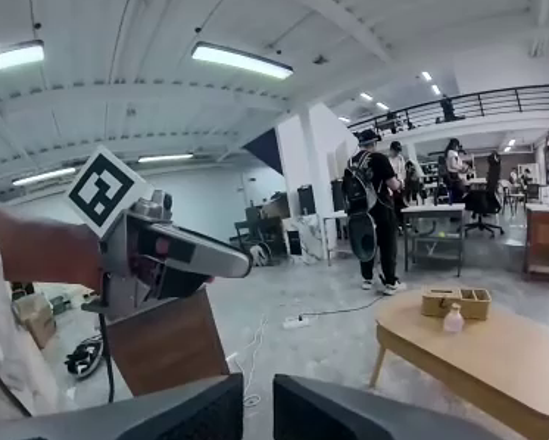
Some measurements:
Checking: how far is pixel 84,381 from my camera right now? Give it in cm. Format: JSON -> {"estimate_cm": 138.8}
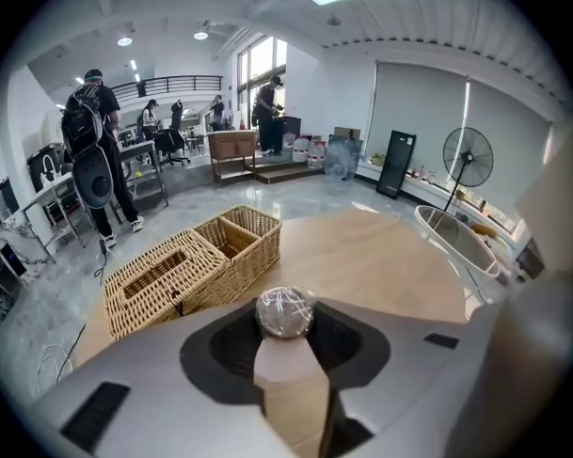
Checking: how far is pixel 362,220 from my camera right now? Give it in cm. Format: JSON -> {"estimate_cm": 49.2}
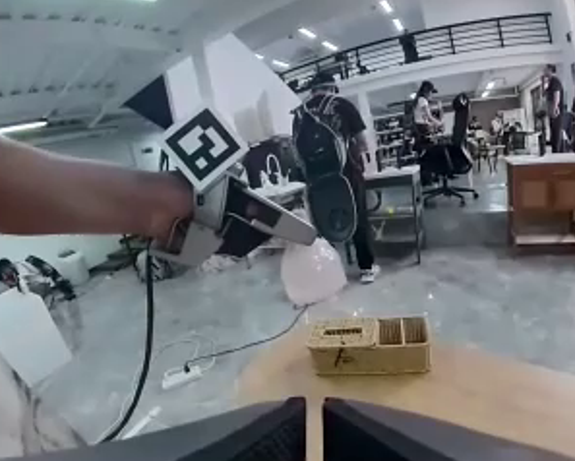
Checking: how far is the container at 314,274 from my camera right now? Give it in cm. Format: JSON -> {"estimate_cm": 35.0}
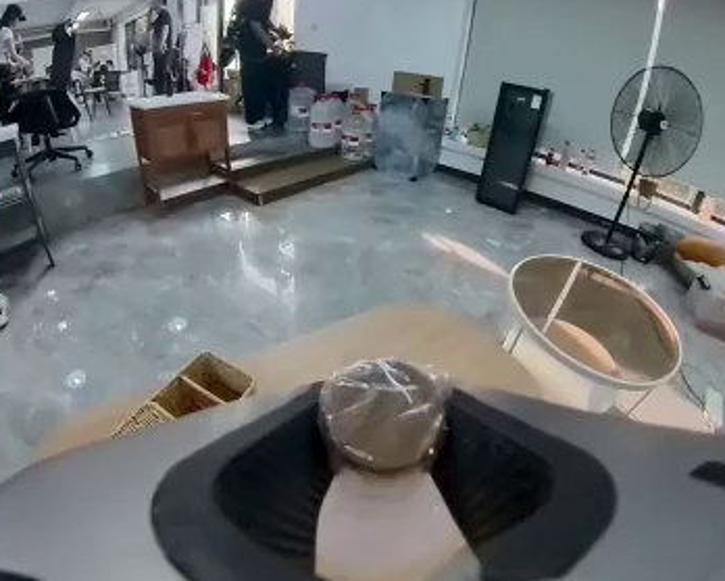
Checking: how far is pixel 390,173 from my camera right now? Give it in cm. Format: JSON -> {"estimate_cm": 308.6}
